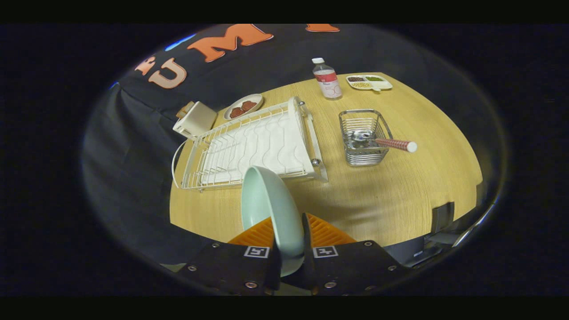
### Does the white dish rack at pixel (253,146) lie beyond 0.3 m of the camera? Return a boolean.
True

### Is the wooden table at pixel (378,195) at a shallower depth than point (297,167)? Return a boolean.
True

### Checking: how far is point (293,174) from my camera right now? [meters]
Roughly 0.335 m.

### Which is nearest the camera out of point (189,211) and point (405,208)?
Point (405,208).

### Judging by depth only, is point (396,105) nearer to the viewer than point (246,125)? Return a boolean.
True

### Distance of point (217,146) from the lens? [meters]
Roughly 0.502 m.

